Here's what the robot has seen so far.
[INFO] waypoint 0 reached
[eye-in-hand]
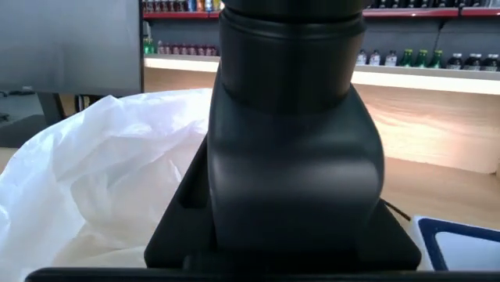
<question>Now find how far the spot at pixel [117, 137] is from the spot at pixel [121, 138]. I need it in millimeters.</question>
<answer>Approximately 3mm.</answer>
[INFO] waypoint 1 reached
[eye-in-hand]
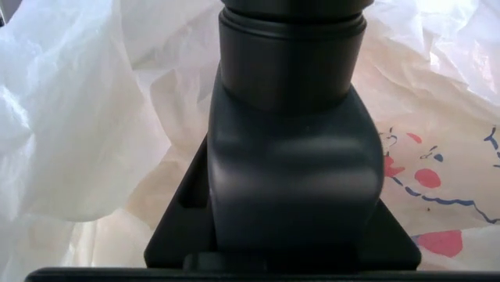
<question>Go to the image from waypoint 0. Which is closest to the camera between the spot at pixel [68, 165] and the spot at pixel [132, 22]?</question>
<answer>The spot at pixel [68, 165].</answer>
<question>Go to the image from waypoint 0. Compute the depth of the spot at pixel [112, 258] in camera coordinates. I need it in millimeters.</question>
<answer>Approximately 261mm.</answer>
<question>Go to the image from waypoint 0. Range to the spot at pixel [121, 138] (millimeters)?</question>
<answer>Approximately 222mm.</answer>
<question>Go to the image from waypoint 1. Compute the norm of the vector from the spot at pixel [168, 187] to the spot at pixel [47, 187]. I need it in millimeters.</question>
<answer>Approximately 67mm.</answer>
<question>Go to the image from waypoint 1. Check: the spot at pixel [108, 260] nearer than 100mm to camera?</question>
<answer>No.</answer>
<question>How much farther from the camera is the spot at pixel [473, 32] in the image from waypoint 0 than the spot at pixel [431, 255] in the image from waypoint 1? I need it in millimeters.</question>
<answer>1080mm.</answer>
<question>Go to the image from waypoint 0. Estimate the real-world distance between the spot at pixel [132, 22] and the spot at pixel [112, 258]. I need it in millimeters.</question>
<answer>Approximately 441mm.</answer>
